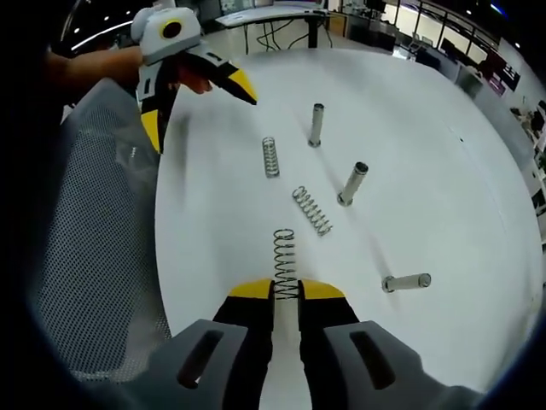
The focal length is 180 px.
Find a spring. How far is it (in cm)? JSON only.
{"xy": [313, 213], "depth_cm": 17.8}
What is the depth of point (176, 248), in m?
0.17
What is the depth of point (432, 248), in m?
0.15
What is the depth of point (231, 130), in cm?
24.2
